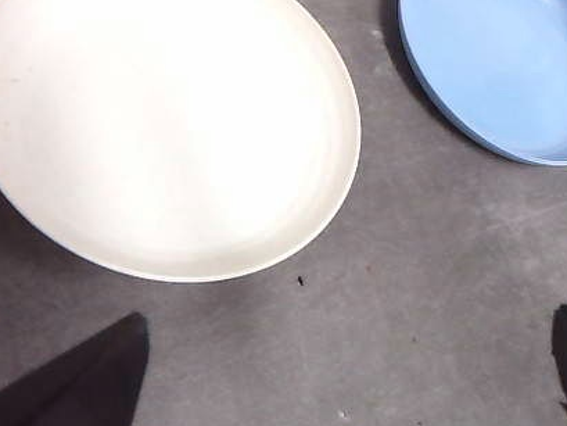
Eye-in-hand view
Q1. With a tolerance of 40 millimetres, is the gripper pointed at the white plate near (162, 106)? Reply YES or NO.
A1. NO

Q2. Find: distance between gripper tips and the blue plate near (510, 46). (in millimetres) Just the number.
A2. 406

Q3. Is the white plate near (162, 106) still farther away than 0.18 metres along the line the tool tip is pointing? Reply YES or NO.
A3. YES

